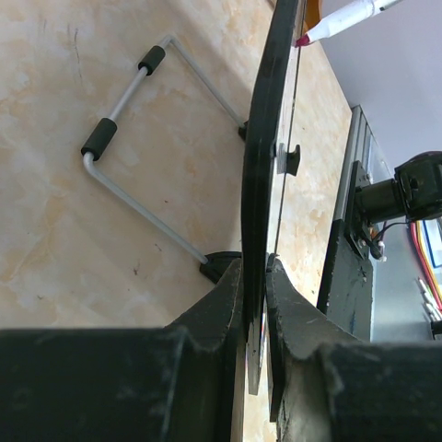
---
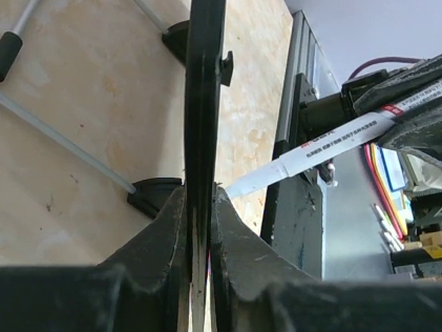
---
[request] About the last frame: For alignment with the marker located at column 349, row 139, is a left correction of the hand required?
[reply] No
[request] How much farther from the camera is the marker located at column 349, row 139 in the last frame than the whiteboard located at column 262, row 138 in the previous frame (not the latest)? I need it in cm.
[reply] 9.0 cm
